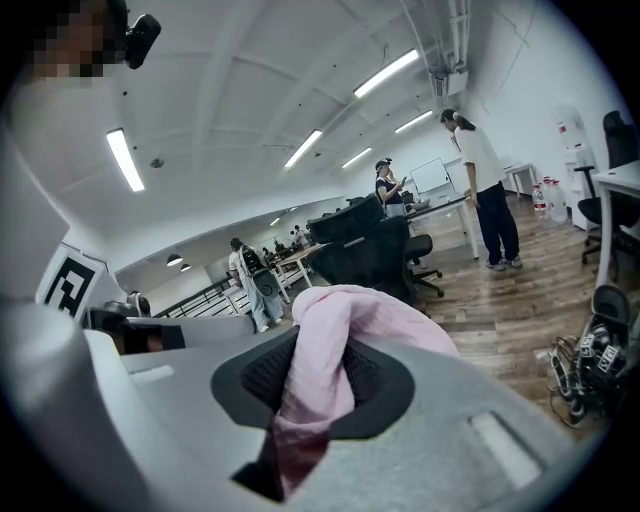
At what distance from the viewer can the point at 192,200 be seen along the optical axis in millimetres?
2769

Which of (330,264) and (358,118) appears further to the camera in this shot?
(358,118)

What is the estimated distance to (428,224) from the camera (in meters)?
3.578

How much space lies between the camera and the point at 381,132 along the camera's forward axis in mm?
4019

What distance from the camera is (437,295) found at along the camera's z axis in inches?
47.55

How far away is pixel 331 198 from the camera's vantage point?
6.092 m

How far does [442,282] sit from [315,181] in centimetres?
543.3

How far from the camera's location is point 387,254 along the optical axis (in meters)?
0.699

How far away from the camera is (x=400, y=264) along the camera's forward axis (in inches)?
29.65

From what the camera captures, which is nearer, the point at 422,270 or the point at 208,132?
the point at 422,270

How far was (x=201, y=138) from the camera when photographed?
6.805 feet

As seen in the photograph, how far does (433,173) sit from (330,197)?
3.907m

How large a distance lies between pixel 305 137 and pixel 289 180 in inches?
61.97

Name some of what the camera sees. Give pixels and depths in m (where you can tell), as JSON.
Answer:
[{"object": "cloth", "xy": [320, 375]}, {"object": "chair", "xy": [366, 255], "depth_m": 0.691}]

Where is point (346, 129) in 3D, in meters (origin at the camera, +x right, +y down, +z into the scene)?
(0.861, -3.507, 3.567)

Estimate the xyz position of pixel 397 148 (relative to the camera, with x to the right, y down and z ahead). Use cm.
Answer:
(284.3, -363.3, 429.2)

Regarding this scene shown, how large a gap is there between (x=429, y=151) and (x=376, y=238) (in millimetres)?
5562

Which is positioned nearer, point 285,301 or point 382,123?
point 285,301
